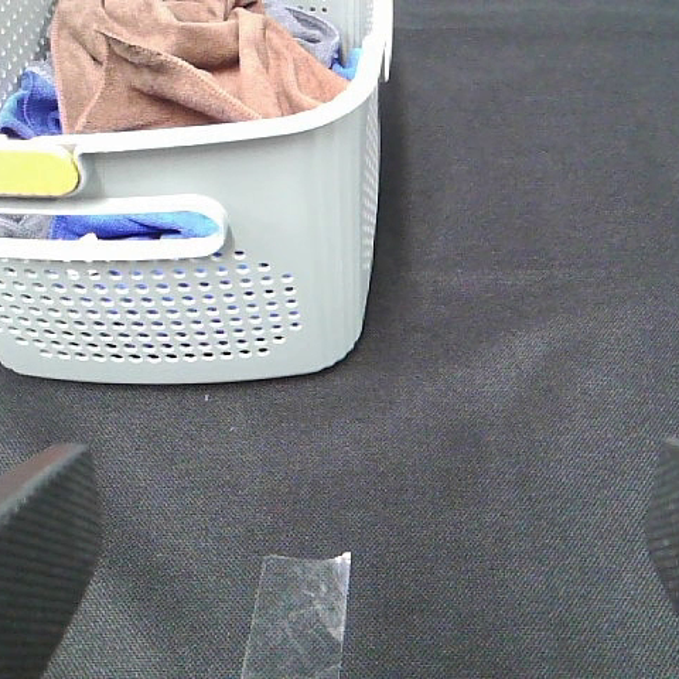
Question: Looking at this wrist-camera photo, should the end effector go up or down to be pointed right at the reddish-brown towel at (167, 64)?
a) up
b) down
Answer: a

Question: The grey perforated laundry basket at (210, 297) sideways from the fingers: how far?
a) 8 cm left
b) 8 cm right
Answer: a

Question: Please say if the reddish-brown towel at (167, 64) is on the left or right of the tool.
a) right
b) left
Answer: b

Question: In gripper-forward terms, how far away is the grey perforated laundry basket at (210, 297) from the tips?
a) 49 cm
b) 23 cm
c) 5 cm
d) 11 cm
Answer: b

